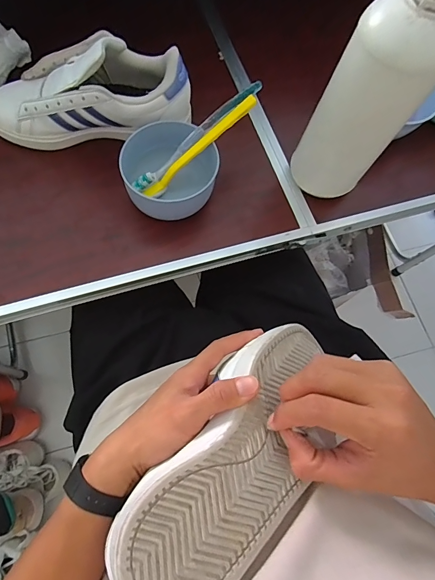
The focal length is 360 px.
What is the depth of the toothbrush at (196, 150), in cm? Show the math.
Edges: (140, 192), (258, 90)
True size across the view ≈ 17.9 cm
Apparent size = √((258 − 140)² + (192 − 90)²) = 156 px
Depth = focal length × true size ÷ apparent size = 360 × 17.9 ÷ 156 = 41.3 cm
